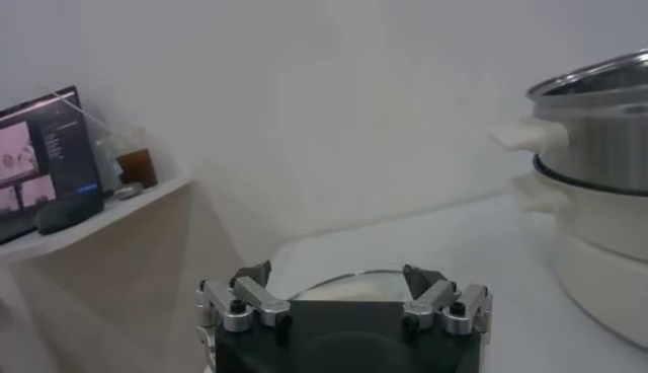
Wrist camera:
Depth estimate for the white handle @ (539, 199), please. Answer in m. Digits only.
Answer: 0.30
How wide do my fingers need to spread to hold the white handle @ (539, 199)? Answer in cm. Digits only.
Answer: 3
